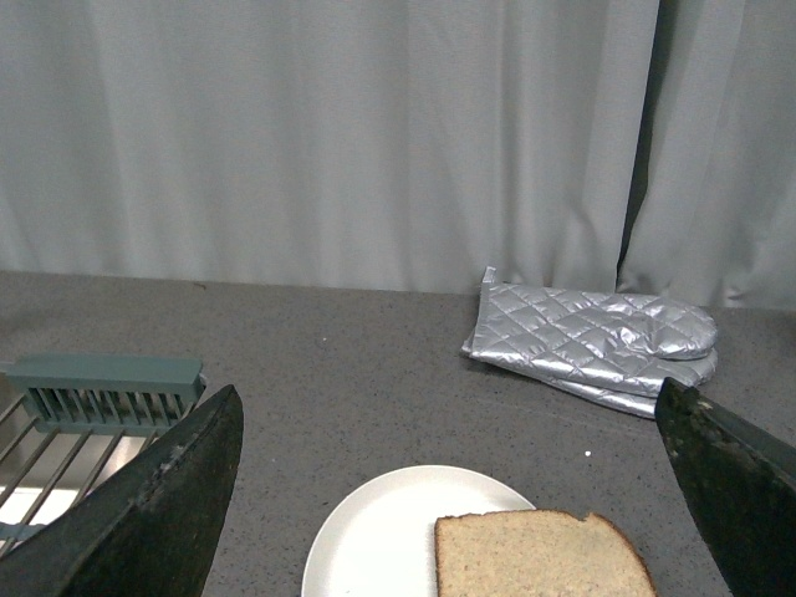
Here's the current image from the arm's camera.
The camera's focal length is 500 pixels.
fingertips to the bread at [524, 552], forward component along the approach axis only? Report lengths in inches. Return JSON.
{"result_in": 5.1}
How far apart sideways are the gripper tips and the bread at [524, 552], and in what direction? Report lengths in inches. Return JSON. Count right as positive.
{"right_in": 3.0}
